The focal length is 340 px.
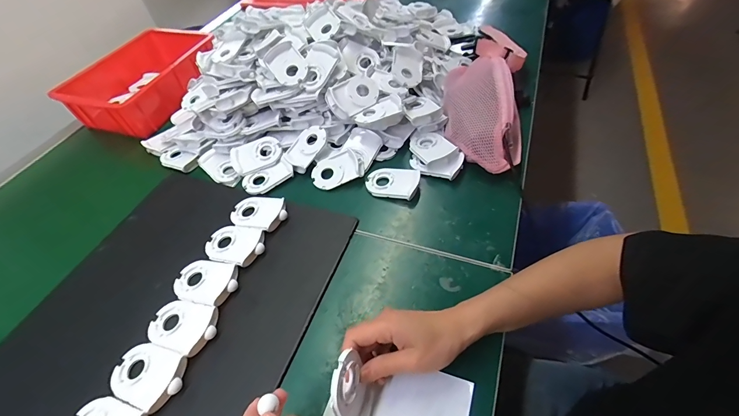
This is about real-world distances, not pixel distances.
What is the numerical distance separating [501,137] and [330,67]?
301mm

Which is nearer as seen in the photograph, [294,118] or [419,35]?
[294,118]

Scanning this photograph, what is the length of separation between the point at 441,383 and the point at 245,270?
0.282 m

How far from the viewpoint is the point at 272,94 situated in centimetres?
57.6

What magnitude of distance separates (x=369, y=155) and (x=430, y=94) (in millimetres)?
162

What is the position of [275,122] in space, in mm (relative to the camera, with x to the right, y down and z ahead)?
(-163, -149, 585)

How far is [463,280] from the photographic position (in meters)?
0.418

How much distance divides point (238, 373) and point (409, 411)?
204mm

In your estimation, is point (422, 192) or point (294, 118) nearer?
point (422, 192)

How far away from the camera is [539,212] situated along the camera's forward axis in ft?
3.709

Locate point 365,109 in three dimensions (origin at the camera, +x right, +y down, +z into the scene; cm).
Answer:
(-0.7, -16.4, 56.0)

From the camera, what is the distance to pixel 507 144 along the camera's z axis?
1.646 feet

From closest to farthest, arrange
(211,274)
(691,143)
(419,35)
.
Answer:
(211,274)
(419,35)
(691,143)

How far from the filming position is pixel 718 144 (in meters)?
1.047

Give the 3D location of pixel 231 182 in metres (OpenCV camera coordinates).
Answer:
(-0.235, -0.044, 0.570)

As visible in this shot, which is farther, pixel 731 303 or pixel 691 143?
pixel 691 143

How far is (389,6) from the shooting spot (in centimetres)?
88.3

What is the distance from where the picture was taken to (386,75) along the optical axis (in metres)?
0.587

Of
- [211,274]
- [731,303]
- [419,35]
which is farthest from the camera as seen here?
[419,35]

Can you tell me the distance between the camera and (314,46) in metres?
0.578

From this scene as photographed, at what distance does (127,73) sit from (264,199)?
58.6 cm

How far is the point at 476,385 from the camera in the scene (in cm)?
34.1

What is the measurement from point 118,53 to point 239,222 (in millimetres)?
601
